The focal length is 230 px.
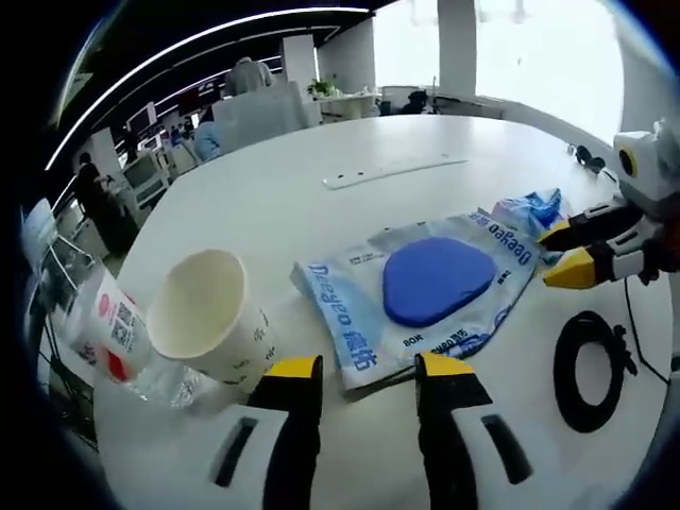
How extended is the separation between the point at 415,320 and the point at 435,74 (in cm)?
344.7

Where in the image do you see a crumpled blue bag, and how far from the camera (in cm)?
(536, 209), 19.4 cm

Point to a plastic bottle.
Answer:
(106, 340)

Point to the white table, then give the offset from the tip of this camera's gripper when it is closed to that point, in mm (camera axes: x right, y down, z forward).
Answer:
[318,213], offset (-52, -113, 155)

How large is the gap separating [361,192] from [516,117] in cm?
244.2

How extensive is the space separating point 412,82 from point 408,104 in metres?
1.22

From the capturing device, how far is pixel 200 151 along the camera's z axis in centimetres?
151.7

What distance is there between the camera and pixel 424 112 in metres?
2.15

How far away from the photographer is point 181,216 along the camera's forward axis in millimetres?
339

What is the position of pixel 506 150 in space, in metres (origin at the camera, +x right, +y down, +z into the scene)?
(0.416, -0.319, 0.488)

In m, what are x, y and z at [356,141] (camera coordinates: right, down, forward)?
(-0.013, -0.307, 0.519)

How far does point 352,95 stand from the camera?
267.0 cm

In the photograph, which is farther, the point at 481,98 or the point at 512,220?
the point at 481,98

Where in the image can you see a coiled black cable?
(590, 371)

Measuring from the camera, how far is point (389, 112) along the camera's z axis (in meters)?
2.08

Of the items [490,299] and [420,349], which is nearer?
[420,349]

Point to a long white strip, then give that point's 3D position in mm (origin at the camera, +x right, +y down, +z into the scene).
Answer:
(393, 171), at (55, -153, 358)

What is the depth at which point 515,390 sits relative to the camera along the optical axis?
0.362ft

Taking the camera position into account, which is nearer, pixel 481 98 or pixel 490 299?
pixel 490 299

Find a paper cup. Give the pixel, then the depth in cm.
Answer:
[207,329], 11.5 cm

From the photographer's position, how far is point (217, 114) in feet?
2.32

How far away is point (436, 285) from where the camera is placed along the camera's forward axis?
0.17m

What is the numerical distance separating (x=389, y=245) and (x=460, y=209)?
0.13 m
